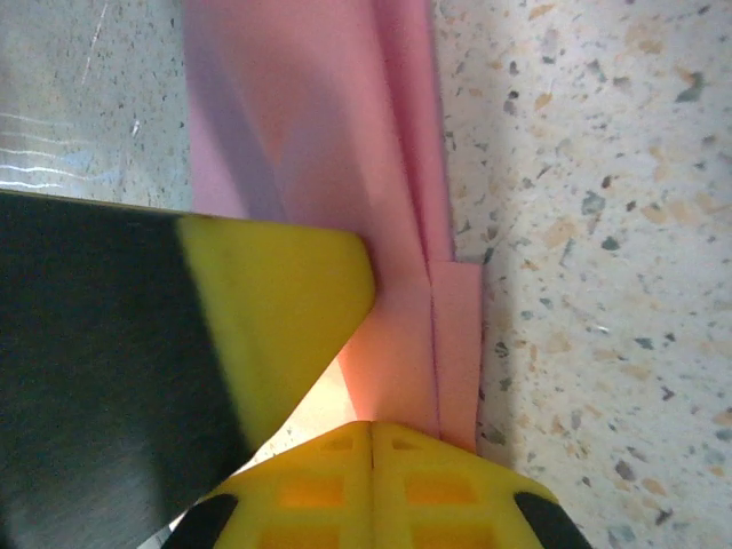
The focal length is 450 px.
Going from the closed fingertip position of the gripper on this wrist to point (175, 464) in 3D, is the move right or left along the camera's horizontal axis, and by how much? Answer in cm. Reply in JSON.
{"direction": "left", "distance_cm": 2.7}

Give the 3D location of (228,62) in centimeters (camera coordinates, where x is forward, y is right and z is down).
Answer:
(12.5, -3.9, -6.1)

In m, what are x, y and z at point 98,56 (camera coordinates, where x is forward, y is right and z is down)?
(0.205, -0.124, -0.103)

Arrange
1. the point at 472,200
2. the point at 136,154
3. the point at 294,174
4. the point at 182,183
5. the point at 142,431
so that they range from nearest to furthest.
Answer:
the point at 142,431, the point at 472,200, the point at 294,174, the point at 182,183, the point at 136,154

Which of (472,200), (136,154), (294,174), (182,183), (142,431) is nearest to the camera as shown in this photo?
(142,431)

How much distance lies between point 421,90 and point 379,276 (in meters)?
0.04

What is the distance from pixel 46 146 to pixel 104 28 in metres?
0.13

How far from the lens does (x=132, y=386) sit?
2.19 inches

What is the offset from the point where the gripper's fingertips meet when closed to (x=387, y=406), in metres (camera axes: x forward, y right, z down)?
(0.000, 0.003, -0.008)

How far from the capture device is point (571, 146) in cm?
6.6

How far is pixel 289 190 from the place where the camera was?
11.1cm

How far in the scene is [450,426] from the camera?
84 millimetres

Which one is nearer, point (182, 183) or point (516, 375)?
point (516, 375)

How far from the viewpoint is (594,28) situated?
0.06 meters

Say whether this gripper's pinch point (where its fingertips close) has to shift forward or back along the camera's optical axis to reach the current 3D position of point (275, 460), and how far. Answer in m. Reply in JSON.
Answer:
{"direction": "back", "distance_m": 0.019}

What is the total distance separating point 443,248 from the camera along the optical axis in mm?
82

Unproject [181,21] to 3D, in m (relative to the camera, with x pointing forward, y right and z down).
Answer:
(0.148, -0.062, -0.086)

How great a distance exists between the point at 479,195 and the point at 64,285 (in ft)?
0.20

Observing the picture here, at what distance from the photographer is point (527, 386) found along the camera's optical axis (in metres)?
0.07

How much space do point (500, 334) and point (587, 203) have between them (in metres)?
0.03

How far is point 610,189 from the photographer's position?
63mm

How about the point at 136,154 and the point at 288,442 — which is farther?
the point at 136,154

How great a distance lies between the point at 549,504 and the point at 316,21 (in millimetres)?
100

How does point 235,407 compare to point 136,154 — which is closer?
point 235,407

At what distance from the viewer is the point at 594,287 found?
65 mm

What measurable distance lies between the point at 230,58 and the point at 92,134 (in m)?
0.14

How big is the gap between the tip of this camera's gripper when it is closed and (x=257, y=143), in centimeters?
8.1
